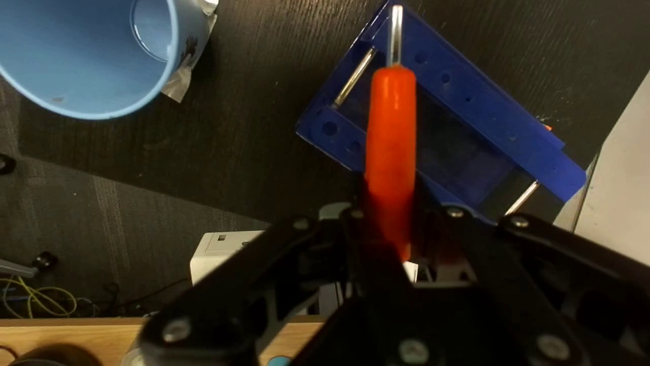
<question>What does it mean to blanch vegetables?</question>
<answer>Boil them briefly, then cool them quickly</answer>
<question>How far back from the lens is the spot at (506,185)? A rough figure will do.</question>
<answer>0.36 meters</answer>
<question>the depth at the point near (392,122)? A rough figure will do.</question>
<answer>0.15 meters</answer>
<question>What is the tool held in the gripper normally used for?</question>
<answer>It looks like a screwdriver, which is normally used for turning screws.</answer>
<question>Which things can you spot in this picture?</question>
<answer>Orange-handled tool, light blue round container, dark blue frame with metal rods, black gripper, yellow cable</answer>
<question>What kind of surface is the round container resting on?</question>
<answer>A dark wood-grain surface</answer>
